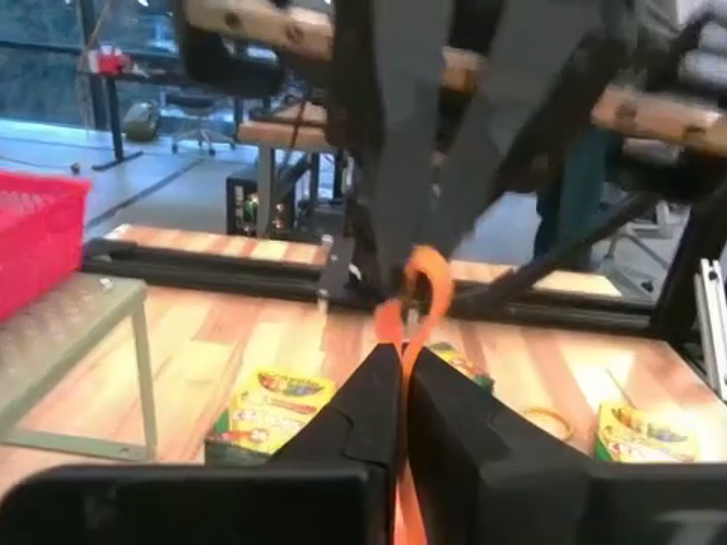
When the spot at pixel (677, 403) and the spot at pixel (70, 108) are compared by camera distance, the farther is the spot at pixel (70, 108).
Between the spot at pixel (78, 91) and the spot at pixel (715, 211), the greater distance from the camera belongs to the spot at pixel (78, 91).
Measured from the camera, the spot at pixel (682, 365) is 0.54m away.
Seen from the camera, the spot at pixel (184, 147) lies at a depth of 4.40m.
